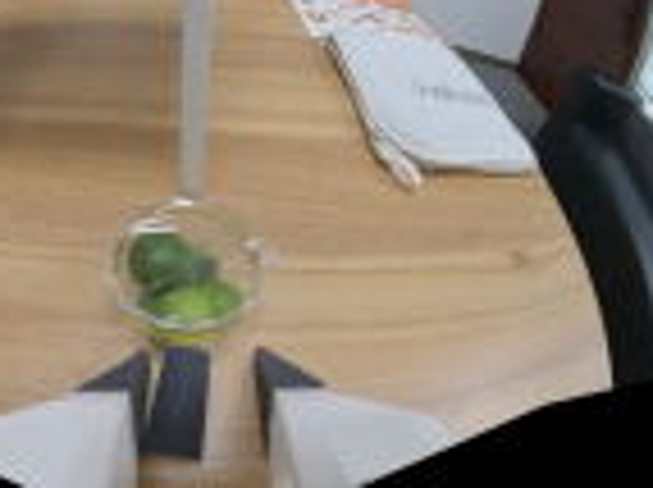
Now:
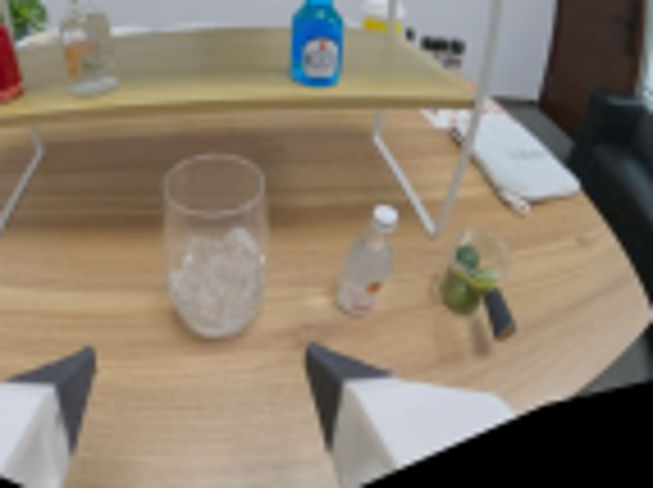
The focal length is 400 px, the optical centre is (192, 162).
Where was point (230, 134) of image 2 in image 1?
[11, 29]
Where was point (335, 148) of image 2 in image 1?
[124, 47]
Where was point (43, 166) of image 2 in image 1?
out of view
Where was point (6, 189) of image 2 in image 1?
out of view
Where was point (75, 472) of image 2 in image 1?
out of view
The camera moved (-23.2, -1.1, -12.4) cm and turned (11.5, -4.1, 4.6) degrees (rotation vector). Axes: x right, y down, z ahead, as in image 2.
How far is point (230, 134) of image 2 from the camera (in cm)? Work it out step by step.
In image 1: (11, 29)
Lens distortion: too large to triangulate
Estimated depth ~ 55.2 cm
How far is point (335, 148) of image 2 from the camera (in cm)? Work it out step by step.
In image 1: (124, 47)
Lens distortion: too large to triangulate
Estimated depth ~ 50.5 cm
